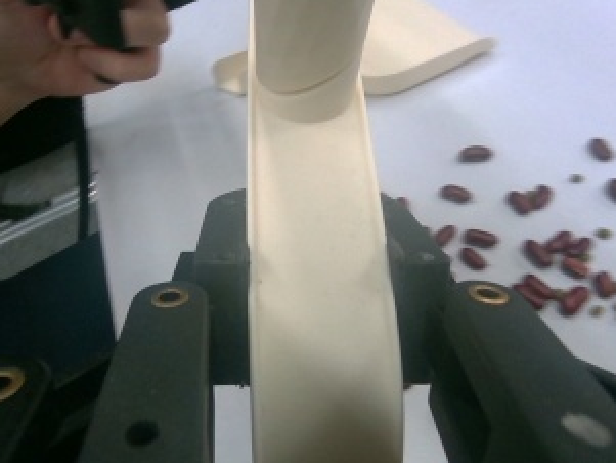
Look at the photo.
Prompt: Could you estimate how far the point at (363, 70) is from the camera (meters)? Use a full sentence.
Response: Seen from the camera, the point at (363, 70) lies at a depth of 0.339 m.

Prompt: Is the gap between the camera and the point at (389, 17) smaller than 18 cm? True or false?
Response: false

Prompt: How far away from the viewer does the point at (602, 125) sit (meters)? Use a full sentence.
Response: From where the picture was taken, the point at (602, 125) is about 0.271 m away.

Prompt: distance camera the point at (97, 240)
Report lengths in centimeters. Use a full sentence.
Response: In this image, the depth of the point at (97, 240) is roughly 41.9 cm.

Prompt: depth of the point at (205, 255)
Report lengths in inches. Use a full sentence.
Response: The depth of the point at (205, 255) is 3.2 in.

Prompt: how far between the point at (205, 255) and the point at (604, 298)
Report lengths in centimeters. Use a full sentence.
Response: As the crow flies, the point at (205, 255) to the point at (604, 298) is 20.0 cm.

